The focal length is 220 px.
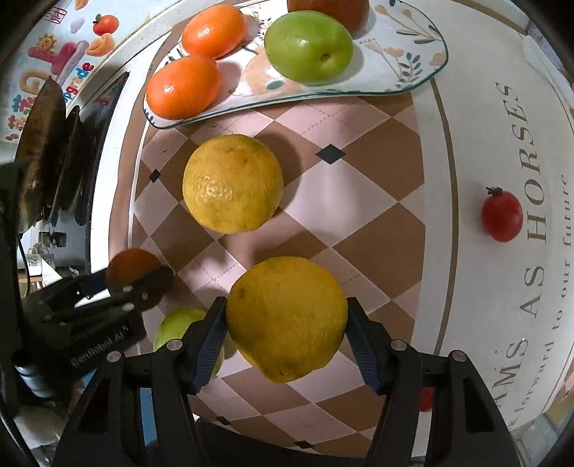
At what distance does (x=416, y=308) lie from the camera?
11.7 centimetres

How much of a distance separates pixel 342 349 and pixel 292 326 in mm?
69

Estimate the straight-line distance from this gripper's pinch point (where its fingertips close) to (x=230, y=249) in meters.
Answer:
0.058

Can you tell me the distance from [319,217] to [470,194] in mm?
105

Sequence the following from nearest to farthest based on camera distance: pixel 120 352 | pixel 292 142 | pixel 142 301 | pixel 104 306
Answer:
1. pixel 120 352
2. pixel 104 306
3. pixel 142 301
4. pixel 292 142

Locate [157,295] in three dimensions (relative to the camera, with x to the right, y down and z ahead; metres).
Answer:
(-0.090, 0.036, 0.133)

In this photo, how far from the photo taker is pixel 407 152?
0.117 meters

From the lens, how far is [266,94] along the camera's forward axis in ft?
0.425

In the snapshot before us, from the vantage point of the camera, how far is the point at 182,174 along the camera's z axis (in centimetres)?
16.9

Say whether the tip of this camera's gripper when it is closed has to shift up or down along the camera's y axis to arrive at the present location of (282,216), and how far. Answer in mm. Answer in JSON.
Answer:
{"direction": "up", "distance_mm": 54}

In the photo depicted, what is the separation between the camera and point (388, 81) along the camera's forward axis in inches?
4.09

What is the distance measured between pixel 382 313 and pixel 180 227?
0.165 meters

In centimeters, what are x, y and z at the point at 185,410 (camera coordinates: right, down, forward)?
(-2.8, 4.6, 4.3)

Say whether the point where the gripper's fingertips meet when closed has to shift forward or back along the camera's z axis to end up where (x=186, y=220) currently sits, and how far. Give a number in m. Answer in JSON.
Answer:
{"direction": "forward", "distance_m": 0.038}

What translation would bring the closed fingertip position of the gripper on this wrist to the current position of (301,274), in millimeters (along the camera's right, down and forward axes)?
(6, -23, -34)

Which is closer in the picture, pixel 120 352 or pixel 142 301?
pixel 120 352

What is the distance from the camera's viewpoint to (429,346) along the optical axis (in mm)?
113

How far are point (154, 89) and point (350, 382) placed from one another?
25.2 centimetres

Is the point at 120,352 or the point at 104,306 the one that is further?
the point at 104,306

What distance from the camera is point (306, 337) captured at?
0.084 meters

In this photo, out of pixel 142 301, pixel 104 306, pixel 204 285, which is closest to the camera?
pixel 104 306

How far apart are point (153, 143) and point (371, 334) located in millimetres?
249

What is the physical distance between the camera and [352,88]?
0.343ft

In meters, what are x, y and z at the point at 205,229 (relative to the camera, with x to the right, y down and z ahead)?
(-0.062, -0.012, 0.161)

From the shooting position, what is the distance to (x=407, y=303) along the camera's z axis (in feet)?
0.389

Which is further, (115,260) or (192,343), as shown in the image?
(115,260)
